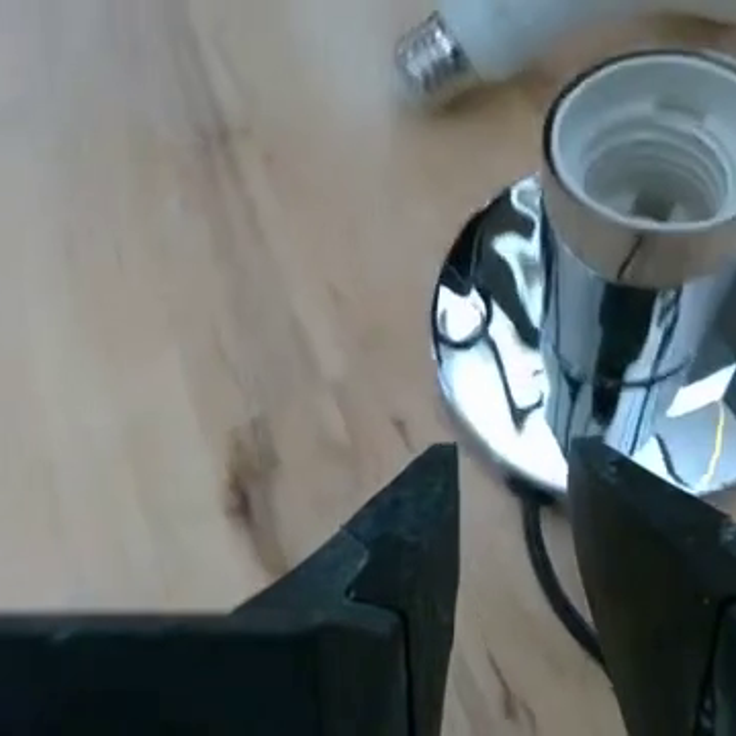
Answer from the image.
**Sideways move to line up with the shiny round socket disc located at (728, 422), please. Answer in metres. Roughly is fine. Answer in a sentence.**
To line the gripper up with the shiny round socket disc located at (728, 422), it needs to move 0.05 metres right.

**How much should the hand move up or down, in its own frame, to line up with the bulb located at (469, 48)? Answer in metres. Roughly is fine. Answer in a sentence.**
The up/down move of the end effector in its own frame that lines it up with the bulb located at (469, 48) is 0.08 metres up.

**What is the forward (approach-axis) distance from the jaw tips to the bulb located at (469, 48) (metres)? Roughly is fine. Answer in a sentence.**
Depth-wise, along the approach, the bulb located at (469, 48) lies in front of the fingers by 0.13 metres.

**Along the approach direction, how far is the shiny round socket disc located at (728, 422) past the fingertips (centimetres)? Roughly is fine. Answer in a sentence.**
The forward distance from the fingertips along the tool axis to the shiny round socket disc located at (728, 422) is 4 centimetres.

